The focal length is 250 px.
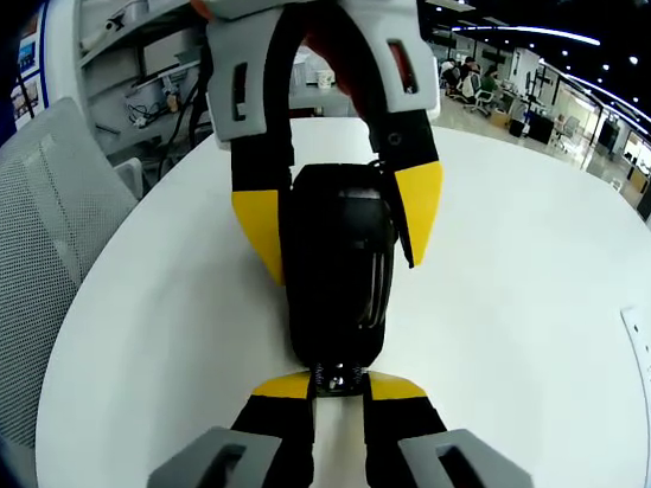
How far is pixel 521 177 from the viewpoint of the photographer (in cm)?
30.4

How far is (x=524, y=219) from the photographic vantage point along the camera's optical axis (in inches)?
8.78

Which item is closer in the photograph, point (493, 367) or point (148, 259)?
point (493, 367)

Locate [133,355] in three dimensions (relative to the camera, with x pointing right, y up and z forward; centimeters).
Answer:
(-13.4, -7.5, 12.3)

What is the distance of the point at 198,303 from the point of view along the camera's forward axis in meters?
0.157

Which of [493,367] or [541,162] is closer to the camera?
[493,367]

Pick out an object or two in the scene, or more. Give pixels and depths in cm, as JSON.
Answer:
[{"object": "case", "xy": [342, 262], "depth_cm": 9.6}]

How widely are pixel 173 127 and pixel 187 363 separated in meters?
1.209

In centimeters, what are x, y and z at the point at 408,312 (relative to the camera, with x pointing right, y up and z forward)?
(5.3, -4.3, 15.1)

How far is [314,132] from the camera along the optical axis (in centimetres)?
38.6

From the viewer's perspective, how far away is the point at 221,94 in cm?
8.6

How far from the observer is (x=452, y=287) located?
0.163 m

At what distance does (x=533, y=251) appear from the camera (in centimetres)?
18.7

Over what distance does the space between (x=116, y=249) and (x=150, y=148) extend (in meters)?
1.548

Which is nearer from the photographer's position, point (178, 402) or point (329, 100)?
point (178, 402)

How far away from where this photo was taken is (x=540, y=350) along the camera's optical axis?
0.118m

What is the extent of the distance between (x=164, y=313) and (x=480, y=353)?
21.6 cm

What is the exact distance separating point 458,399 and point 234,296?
156 millimetres
